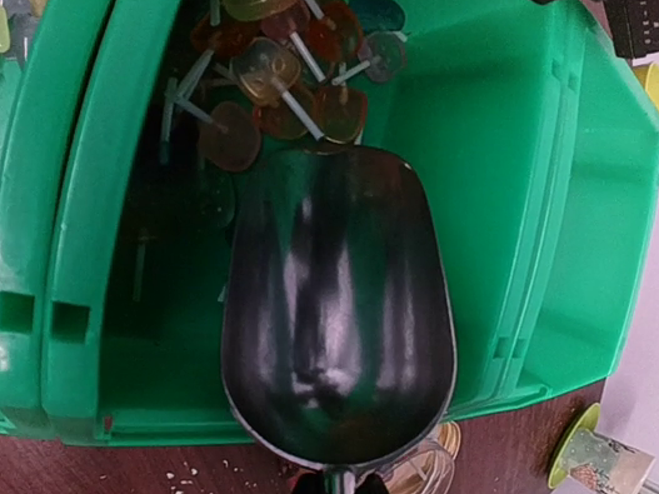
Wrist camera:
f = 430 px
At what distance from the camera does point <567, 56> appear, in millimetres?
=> 115 millimeters.
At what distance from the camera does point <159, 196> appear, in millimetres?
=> 146 millimeters.
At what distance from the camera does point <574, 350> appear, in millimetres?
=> 207 millimeters.
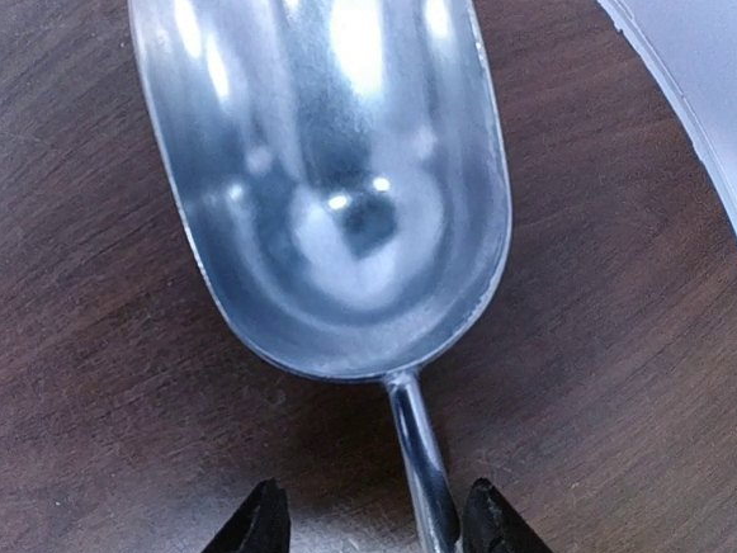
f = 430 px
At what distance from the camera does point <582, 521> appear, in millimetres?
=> 108 millimeters.
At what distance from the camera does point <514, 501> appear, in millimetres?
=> 108 millimeters.
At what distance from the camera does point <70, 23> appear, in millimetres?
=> 114 millimeters.
